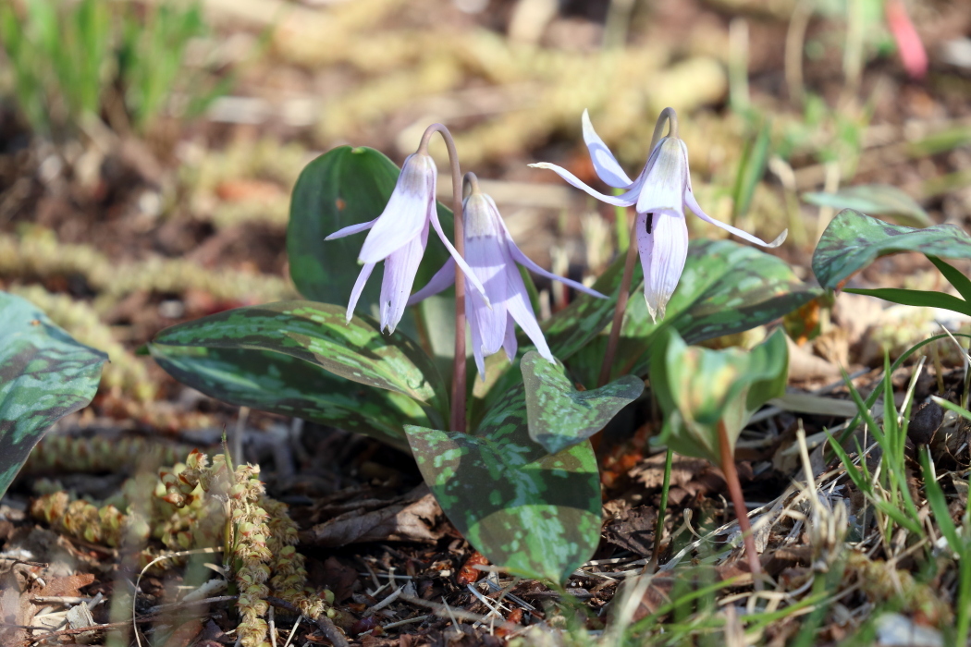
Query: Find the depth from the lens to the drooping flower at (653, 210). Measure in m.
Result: 0.35 m
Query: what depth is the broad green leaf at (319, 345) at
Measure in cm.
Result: 37 cm
